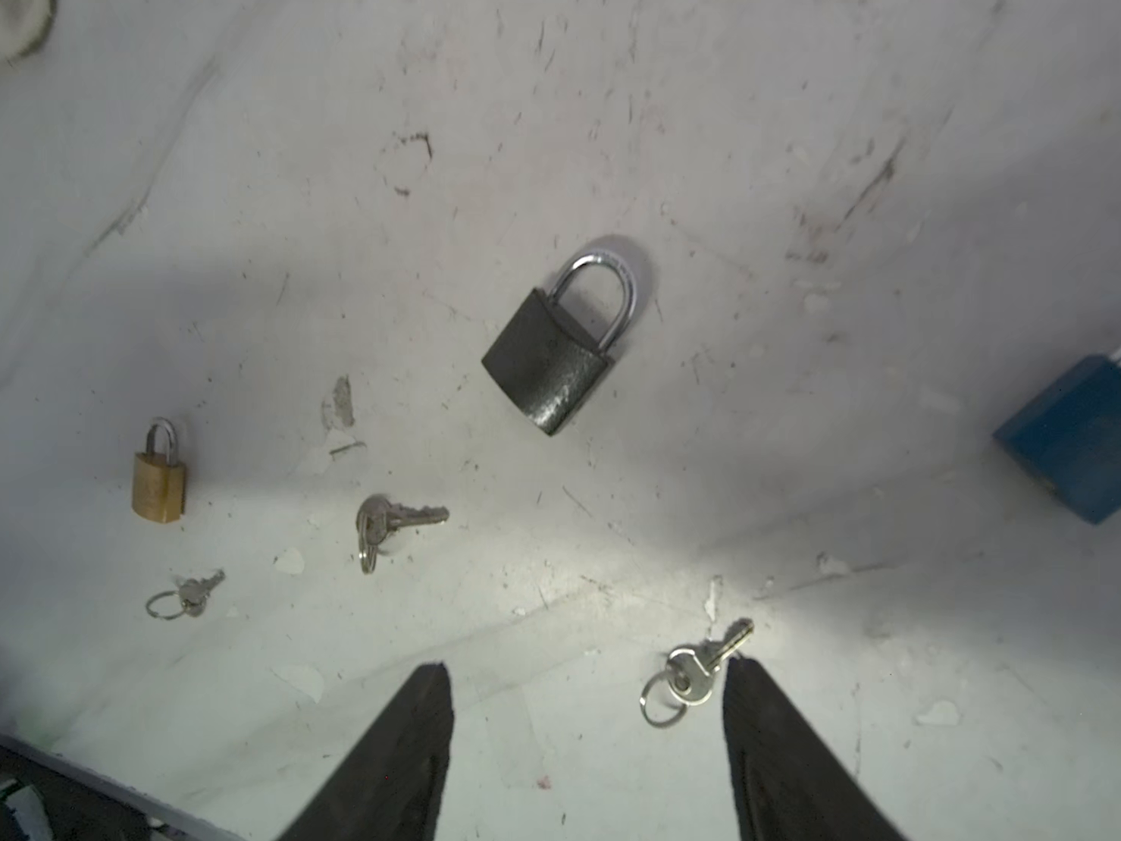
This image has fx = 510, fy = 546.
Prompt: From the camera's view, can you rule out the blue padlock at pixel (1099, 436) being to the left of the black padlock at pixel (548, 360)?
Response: yes

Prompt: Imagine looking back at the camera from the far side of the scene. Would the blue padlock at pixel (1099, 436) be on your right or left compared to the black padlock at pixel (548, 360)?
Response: left

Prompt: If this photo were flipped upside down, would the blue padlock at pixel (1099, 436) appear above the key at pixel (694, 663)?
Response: no

